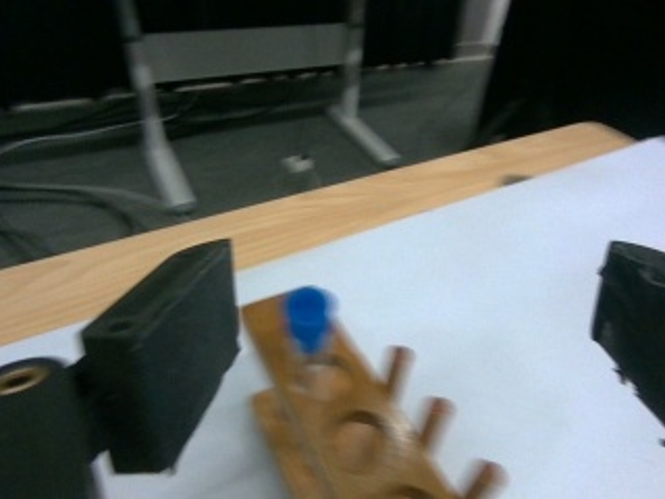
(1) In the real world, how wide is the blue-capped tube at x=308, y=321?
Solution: around 0.5 inches
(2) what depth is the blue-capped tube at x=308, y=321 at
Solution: around 5.8 inches
